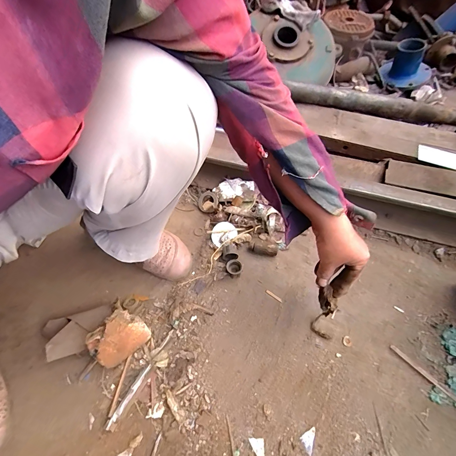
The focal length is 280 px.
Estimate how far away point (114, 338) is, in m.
0.425
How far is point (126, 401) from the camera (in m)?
0.428
